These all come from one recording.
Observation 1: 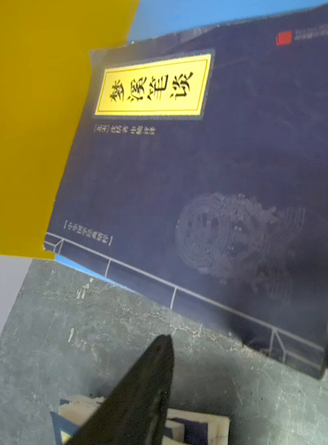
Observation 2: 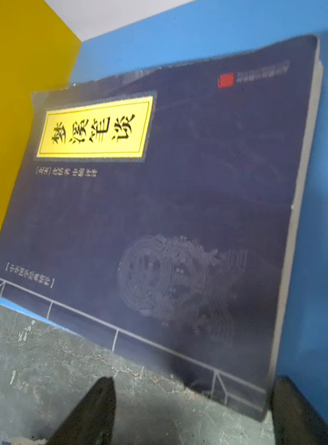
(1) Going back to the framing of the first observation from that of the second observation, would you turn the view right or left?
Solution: left
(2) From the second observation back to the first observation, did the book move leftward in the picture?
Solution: no
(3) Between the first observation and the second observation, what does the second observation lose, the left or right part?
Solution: left
